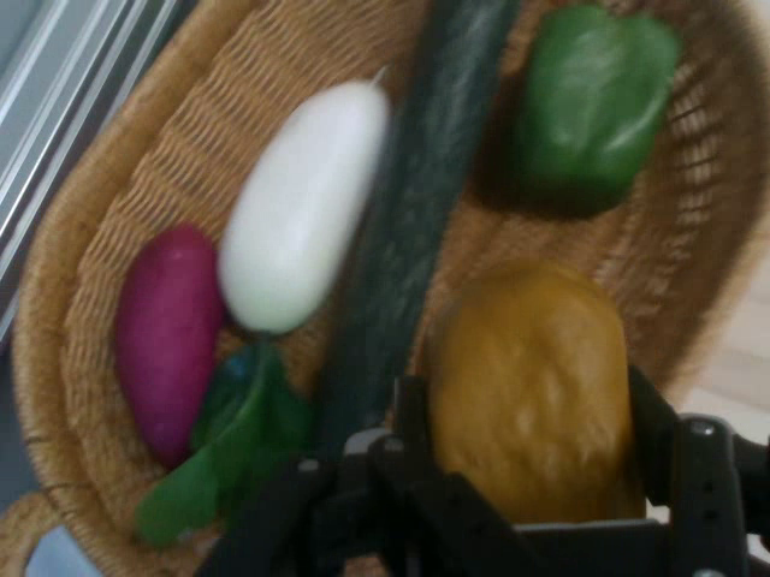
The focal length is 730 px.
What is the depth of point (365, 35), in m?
0.39
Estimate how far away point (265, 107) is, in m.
0.39
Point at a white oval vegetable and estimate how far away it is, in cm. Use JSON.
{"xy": [302, 210], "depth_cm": 33.8}
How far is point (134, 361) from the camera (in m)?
0.34
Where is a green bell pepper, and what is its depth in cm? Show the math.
Position in the image: (596, 102)
Edges: (520, 88), (653, 143)
Apparent size = sqrt((653 - 520)^2 + (143 - 88)^2) = 144 px
Physical size: about 6.2 cm
Distance from the camera = focal length * physical size / apparent size = 730 * 6.2 / 144 = 31.4 cm
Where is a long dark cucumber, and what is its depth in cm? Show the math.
Position in the image: (408, 227)
Edges: (368, 213), (442, 236)
Apparent size = sqrt((442 - 368)^2 + (236 - 213)^2) = 77 px
Physical size: about 3.6 cm
Distance from the camera = focal length * physical size / apparent size = 730 * 3.6 / 77 = 34.1 cm
